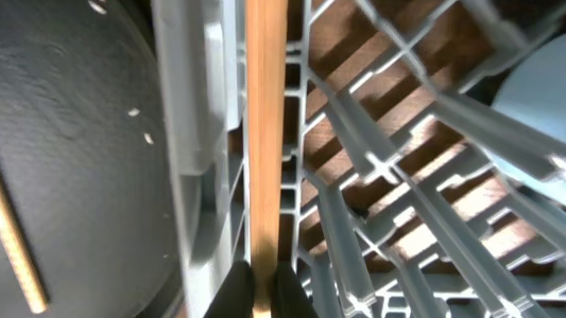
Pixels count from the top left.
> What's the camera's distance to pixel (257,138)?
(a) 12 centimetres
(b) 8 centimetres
(b) 8 centimetres
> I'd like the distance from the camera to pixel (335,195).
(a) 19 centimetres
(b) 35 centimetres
(a) 19 centimetres
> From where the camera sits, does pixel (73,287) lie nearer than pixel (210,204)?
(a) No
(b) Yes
(a) No
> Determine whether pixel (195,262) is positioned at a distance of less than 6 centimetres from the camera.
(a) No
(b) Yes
(a) No
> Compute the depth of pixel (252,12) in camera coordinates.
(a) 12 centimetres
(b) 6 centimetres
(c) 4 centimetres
(b) 6 centimetres
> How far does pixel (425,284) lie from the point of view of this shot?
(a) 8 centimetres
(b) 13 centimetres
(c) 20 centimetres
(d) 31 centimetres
(c) 20 centimetres
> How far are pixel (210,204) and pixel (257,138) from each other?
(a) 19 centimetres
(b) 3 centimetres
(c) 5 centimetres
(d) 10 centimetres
(c) 5 centimetres
